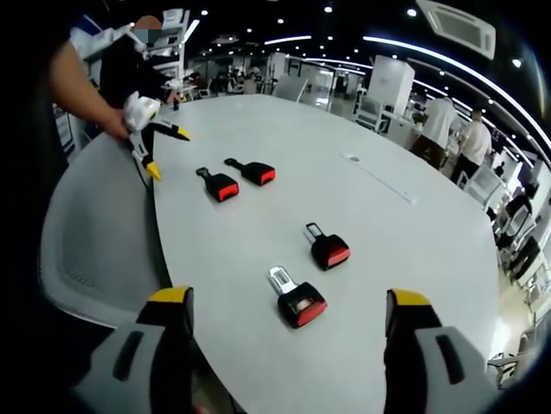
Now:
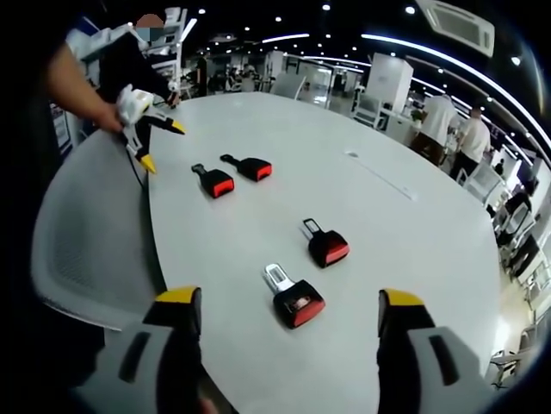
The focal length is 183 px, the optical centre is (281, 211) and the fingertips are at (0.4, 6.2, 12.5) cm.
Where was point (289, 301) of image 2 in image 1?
[292, 303]
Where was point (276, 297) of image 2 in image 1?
[280, 298]
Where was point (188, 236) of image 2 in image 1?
[194, 240]
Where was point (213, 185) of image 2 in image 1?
[218, 189]
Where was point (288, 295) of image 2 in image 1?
[292, 297]
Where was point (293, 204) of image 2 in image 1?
[295, 208]
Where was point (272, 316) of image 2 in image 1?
[276, 317]
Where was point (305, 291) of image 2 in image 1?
[308, 292]
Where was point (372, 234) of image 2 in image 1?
[373, 237]
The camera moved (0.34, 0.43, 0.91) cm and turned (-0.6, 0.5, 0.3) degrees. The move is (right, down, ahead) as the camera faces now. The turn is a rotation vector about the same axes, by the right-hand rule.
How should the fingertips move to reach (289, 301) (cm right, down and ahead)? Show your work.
In image 1: (292, 303)
Lens distortion: small
Without the rotation = (292, 303) rotated by (0.6, -0.5, -0.3) degrees = (291, 301)
Disparity in x = 291 - 289 = 2 px, too small to triangulate
Depth ≈ 18.0 cm
Right of the camera ≈ 0.8 cm
Down from the camera ≈ 9.8 cm
From the fingertips = (right, down, depth) - fingertips = (0.8, 9.8, 18.0) - (0.4, 6.2, 12.5) = (0.4, 3.6, 5.5) cm
Between the fingers? no
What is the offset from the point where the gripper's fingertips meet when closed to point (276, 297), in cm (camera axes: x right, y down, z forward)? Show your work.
In image 1: (280, 298)
Lens distortion: small
Without the rotation = (280, 298) rotated by (0.6, -0.5, -0.3) degrees = (279, 296)
Disparity in x = 279 - 276 = 3 px, too small to triangulate
Depth ≈ 18.9 cm
Right of the camera ≈ -0.5 cm
Down from the camera ≈ 9.7 cm
From the fingertips = (right, down, depth) - fingertips = (-0.5, 9.7, 18.9) - (0.4, 6.2, 12.5) = (-0.9, 3.5, 6.4) cm
Between the fingers? no
